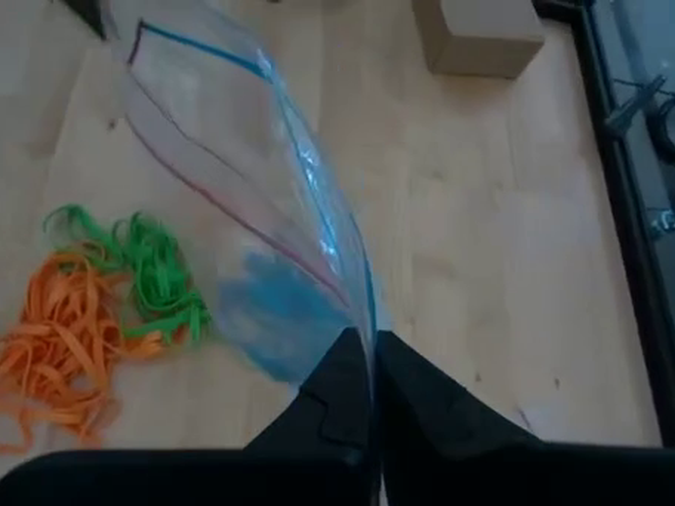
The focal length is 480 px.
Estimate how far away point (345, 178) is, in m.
0.433
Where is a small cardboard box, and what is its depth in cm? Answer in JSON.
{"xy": [480, 34], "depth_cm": 46.5}
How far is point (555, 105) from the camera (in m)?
0.525
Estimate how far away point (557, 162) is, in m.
0.492
